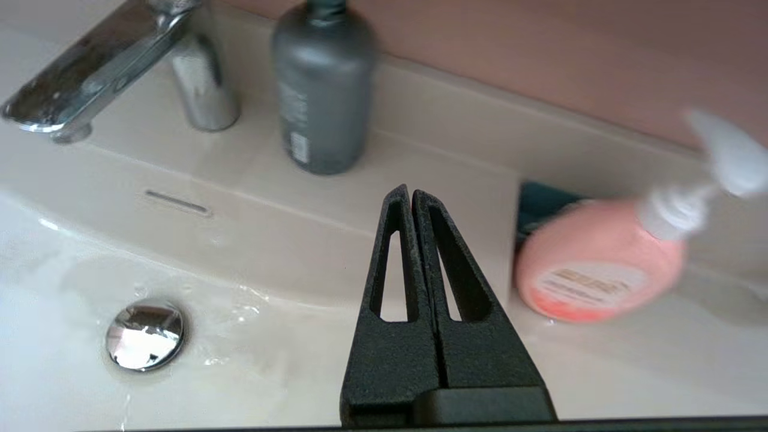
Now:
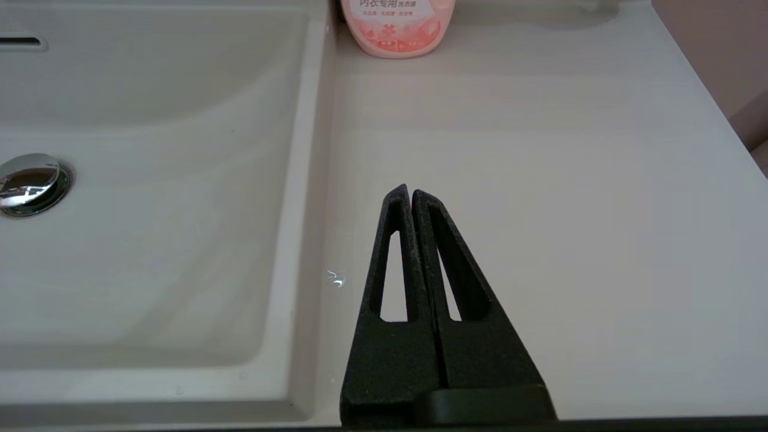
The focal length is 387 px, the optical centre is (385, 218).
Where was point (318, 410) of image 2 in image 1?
out of view
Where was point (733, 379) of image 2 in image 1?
out of view
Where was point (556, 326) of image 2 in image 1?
out of view
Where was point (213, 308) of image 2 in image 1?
out of view
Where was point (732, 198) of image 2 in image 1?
out of view
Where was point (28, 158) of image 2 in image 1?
[149, 298]
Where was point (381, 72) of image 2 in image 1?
[534, 331]
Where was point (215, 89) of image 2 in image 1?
[356, 291]
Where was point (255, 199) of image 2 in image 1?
out of view
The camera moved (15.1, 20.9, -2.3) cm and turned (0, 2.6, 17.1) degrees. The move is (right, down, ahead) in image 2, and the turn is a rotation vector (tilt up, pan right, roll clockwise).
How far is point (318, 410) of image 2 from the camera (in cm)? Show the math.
In image 1: out of view, so can't triangulate
Depth ≈ 23.5 cm
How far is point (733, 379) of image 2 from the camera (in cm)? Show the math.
In image 1: out of view, so can't triangulate
Depth ≈ 24.3 cm
